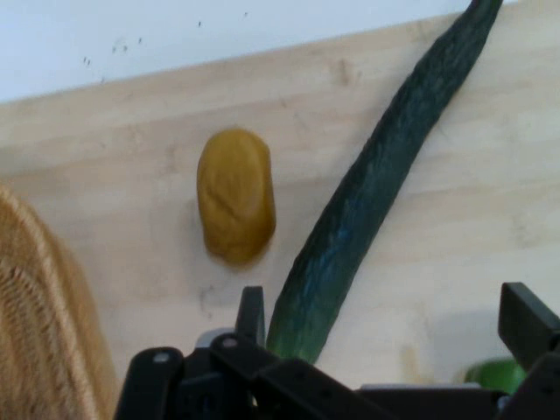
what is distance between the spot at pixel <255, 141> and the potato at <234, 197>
4.4 cm
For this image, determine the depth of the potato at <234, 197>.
33.6 cm
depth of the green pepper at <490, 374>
28.4 cm
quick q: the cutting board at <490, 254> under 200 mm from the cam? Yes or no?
no
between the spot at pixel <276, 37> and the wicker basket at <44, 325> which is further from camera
the spot at pixel <276, 37>
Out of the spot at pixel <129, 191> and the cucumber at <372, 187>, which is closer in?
the cucumber at <372, 187>
